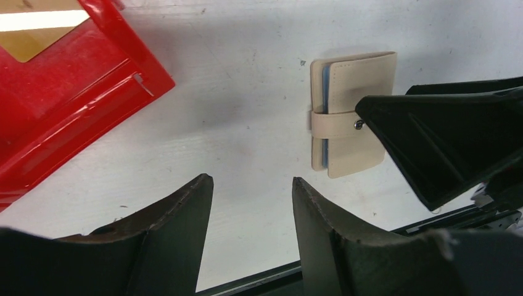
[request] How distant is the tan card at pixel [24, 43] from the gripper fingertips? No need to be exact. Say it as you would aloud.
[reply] Six inches
